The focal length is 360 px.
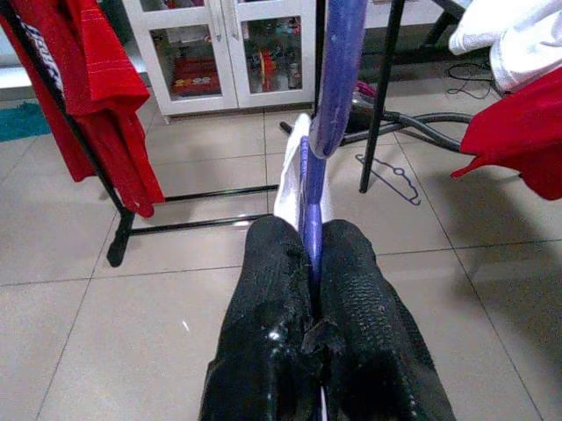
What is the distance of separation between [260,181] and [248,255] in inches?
47.08

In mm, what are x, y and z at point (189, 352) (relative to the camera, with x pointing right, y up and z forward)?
(-225, -358, 876)

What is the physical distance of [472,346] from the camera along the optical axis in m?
0.840

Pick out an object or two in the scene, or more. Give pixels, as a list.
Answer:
- purple hanger (328, 96)

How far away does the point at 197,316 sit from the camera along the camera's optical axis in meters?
0.937

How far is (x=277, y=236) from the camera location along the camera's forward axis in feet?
0.260

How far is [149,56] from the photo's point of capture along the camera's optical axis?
4.485ft

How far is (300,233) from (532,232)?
1.188 meters

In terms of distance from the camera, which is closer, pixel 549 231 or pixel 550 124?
pixel 550 124

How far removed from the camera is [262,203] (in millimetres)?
1194

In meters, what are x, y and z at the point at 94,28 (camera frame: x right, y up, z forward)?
(-0.348, 0.337, 0.660)

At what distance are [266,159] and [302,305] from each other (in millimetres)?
1304

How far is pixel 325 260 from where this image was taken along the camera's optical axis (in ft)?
0.256

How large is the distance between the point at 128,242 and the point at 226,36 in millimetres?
830

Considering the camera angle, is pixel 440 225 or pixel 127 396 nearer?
pixel 127 396

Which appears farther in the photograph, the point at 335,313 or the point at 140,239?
the point at 140,239

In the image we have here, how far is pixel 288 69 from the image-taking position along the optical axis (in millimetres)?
1477

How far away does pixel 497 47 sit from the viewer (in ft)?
1.293
